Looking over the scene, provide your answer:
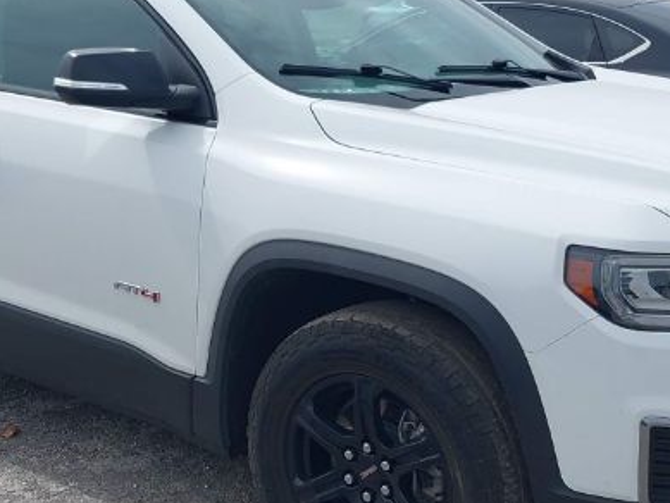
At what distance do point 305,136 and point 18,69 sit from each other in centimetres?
124

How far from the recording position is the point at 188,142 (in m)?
3.59

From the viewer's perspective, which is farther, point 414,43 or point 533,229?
point 414,43

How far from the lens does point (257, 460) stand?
347 centimetres

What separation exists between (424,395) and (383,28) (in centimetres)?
148

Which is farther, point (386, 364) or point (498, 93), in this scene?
point (498, 93)

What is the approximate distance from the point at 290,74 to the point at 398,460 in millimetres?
1152

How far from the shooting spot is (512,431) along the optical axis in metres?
3.00

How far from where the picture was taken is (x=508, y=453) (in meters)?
2.99

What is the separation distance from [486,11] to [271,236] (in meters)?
1.91

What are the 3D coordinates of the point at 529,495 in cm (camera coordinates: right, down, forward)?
(47, 58, 301)

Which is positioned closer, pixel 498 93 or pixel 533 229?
pixel 533 229

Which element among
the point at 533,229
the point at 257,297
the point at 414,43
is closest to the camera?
the point at 533,229

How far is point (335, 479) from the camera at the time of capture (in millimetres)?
3357

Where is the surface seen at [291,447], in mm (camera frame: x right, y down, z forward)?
(-117, 530, 3406)

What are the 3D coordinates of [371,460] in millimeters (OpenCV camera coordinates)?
(93, 541, 3253)

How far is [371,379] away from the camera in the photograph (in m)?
3.20

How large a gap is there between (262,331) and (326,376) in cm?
38

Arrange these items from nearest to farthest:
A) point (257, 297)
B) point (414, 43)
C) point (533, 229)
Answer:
point (533, 229) → point (257, 297) → point (414, 43)

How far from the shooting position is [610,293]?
9.26ft

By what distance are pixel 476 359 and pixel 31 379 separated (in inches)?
69.9

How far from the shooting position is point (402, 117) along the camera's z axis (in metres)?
3.33

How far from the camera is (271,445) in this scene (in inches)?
135
